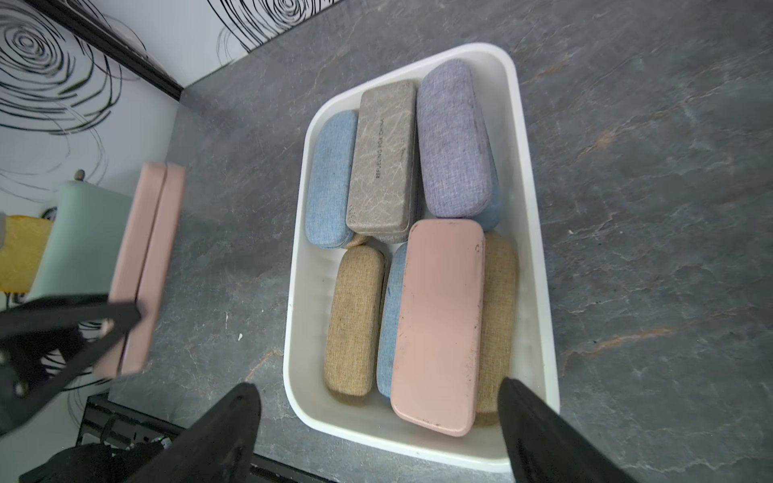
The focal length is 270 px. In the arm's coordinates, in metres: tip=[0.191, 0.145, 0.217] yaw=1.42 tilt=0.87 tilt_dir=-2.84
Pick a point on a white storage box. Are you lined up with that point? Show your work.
White storage box: at (368, 423)
Where the gripper would land if it went straight down: (461, 360)
Error right in the picture ≈ -0.092 m
Error up in the picture ≈ -0.058 m
Picture right, in the arm's axes = (cos(yaw), sin(yaw)) = (cos(1.42), sin(1.42)) = (0.150, 0.989)
Picture up, in the arm's axes = (-sin(yaw), cos(yaw)) = (-0.989, 0.150)
Move = error right · picture right + error up · picture up = -0.092 · (0.150, 0.989) + (-0.058) · (-0.989, 0.150) = (0.044, -0.100) m
Target = tip + move = (0.191, 0.145) + (0.044, -0.100) = (0.235, 0.045) m
Distance to move = √(0.044² + (-0.100)²) = 0.109 m
Lined up (within 0.02 m)? 0.109 ≥ 0.02, so no
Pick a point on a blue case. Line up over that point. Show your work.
Blue case: at (328, 232)
Where the gripper would land if it went straight down: (461, 360)
Error right in the picture ≈ -0.132 m
Error up in the picture ≈ 0.116 m
Picture right, in the arm's axes = (cos(yaw), sin(yaw)) = (cos(1.42), sin(1.42)) = (0.150, 0.989)
Picture up, in the arm's axes = (-sin(yaw), cos(yaw)) = (-0.989, 0.150)
Move = error right · picture right + error up · picture up = -0.132 · (0.150, 0.989) + 0.116 · (-0.989, 0.150) = (-0.135, -0.113) m
Target = tip + move = (0.191, 0.145) + (-0.135, -0.113) = (0.056, 0.032) m
Distance to move = √((-0.135)² + (-0.113)²) = 0.176 m
Lined up before the move (within 0.02 m)? 0.176 ≥ 0.02, so no
